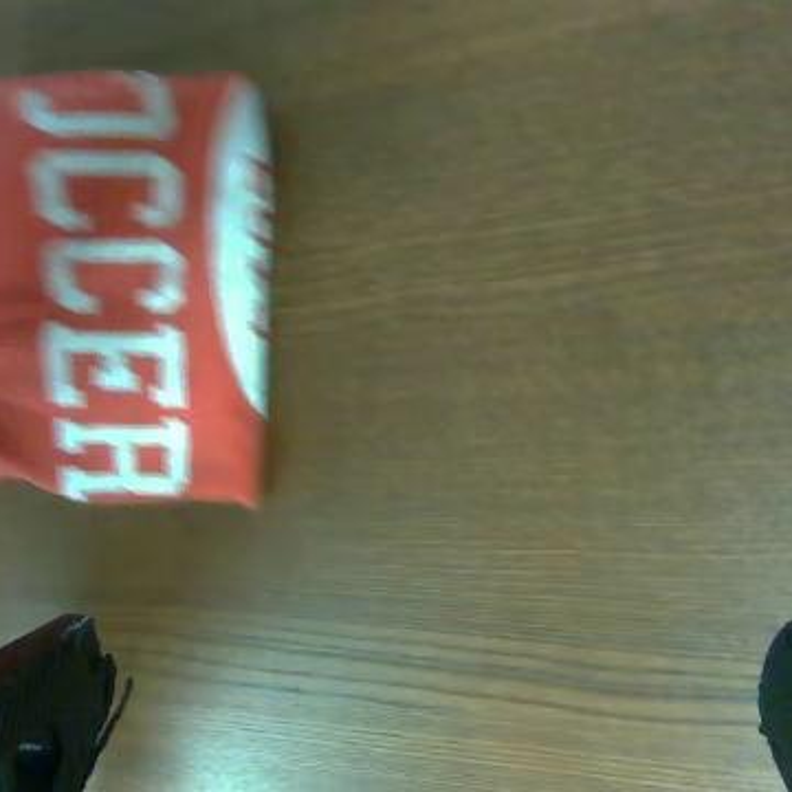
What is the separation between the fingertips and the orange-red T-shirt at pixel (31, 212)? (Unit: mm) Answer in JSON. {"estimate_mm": 255}
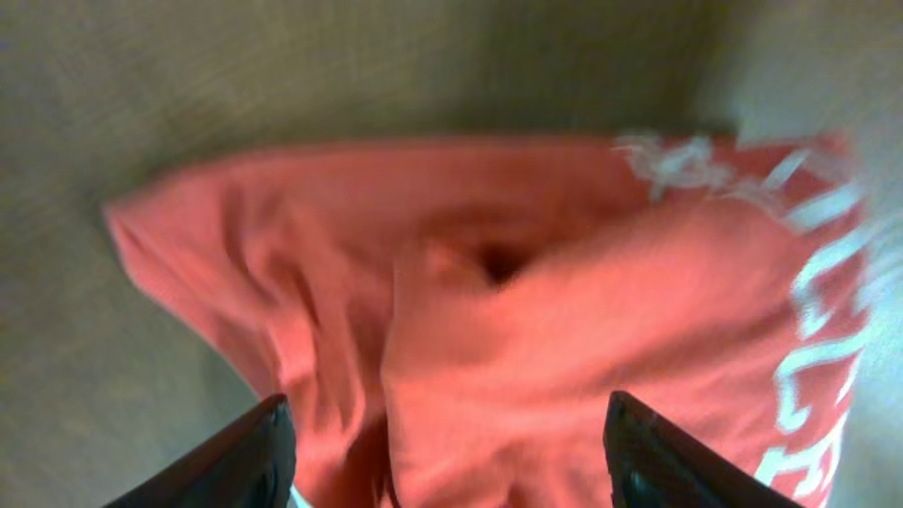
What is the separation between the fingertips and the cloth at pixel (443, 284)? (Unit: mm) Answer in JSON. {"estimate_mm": 30}
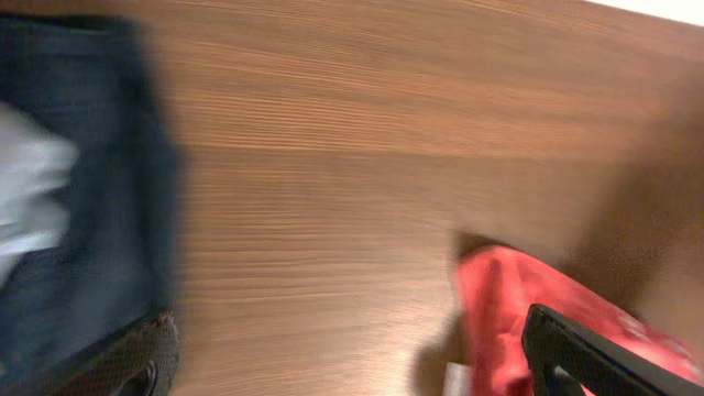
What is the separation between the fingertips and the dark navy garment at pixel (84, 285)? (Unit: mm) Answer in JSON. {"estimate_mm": 156}
